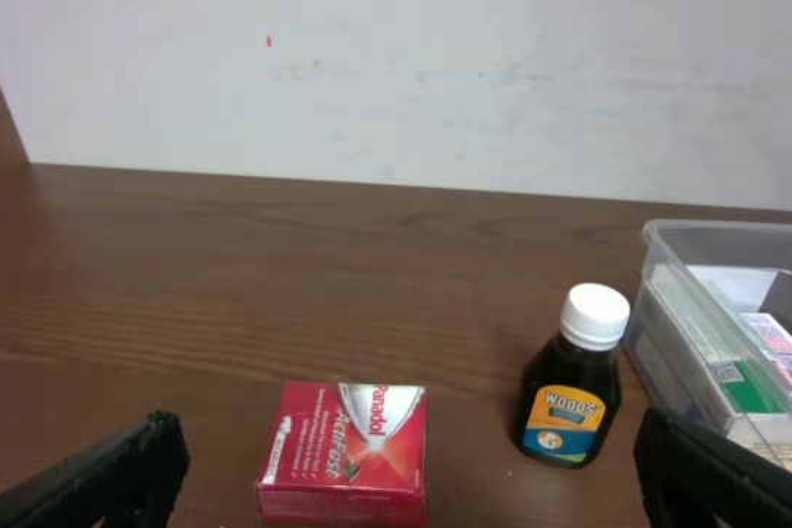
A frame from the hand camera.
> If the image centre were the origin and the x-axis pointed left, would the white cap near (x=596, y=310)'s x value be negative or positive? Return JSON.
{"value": "negative"}
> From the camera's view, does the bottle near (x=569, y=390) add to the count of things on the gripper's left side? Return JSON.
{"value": "no"}
